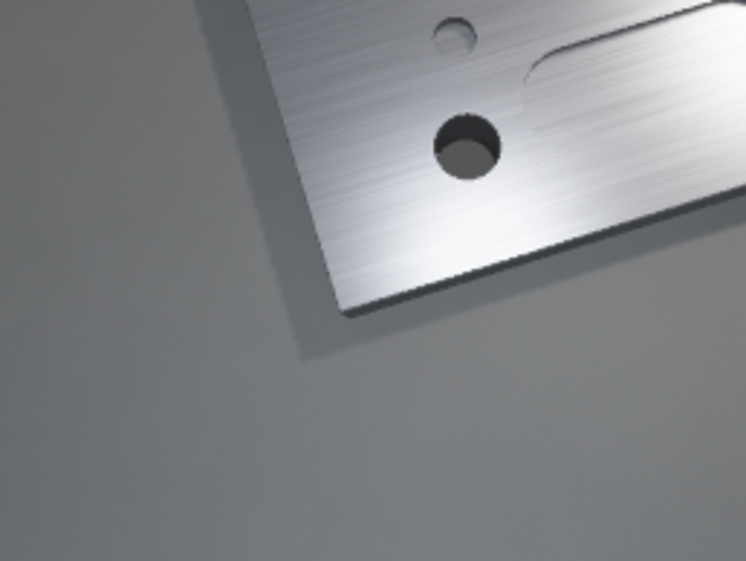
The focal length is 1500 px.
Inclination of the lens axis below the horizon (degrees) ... 86
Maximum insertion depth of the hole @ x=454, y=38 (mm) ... 8
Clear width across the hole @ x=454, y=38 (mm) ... 12
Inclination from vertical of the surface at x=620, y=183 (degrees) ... 90
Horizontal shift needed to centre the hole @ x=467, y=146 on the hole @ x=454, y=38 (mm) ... 29
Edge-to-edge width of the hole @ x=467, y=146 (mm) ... 18
